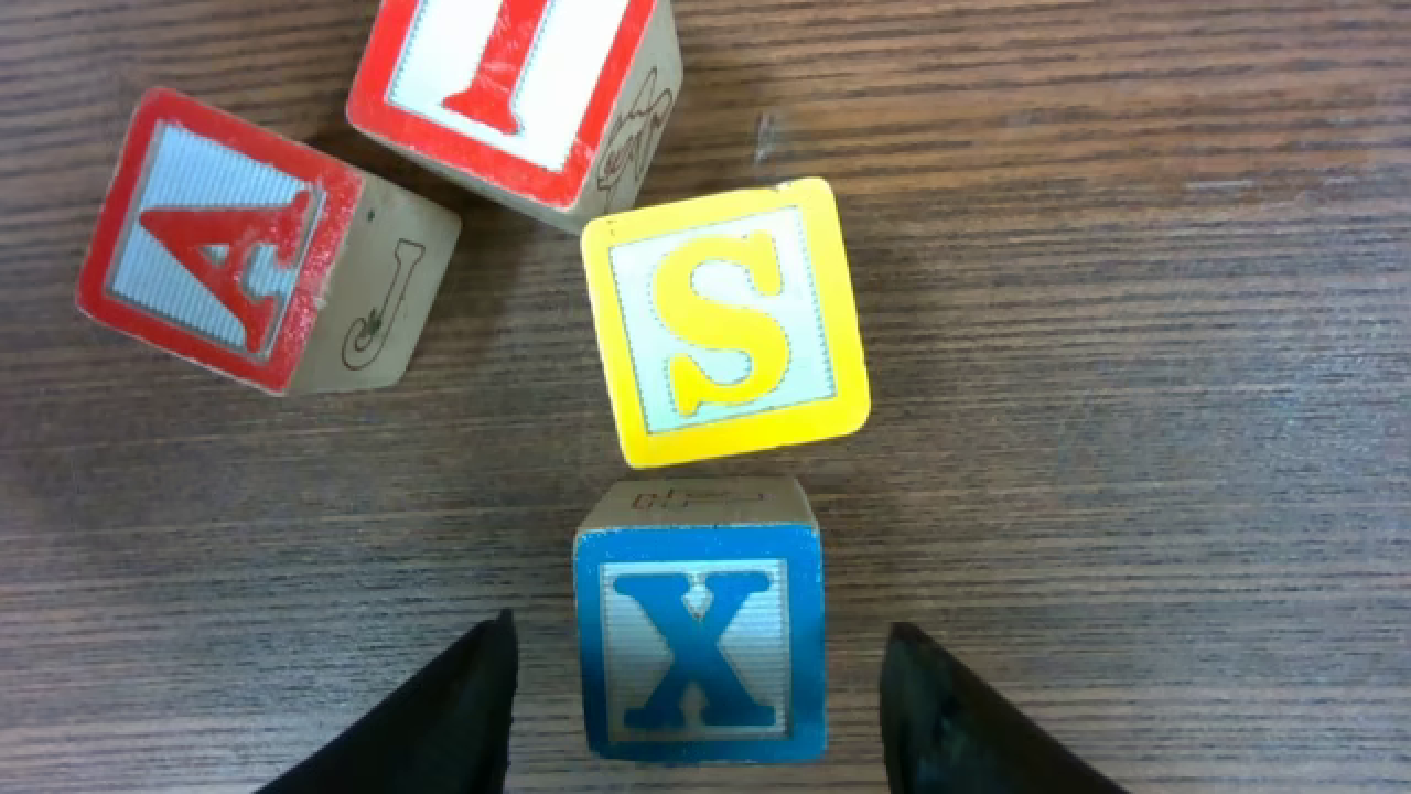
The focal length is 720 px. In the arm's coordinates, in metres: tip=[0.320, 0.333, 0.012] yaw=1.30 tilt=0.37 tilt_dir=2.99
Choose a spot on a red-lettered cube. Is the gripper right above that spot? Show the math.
Red-lettered cube: at (516, 89)
Spot straight below the gripper: (697, 657)
Offset right in the image: about -0.020 m
Offset up in the image: about 0.070 m
Image right, in the arm's axes = (cos(yaw), sin(yaw)) = (cos(1.30), sin(1.30)) = (0.267, 0.964)
Image up, in the arm's axes = (-sin(yaw), cos(yaw)) = (-0.964, 0.267)
Move = offset right * image right + offset up * image up = -0.020 * (0.267, 0.964) + 0.070 * (-0.964, 0.267) = (-0.073, -0.001) m
New position = tip + move = (0.320, 0.333) + (-0.073, -0.001) = (0.247, 0.332) m
Distance to move = sqrt((-0.073)^2 + (-0.001)^2) = 0.073 m
Lined up (within 0.02 m)? 0.073 >= 0.02, so no
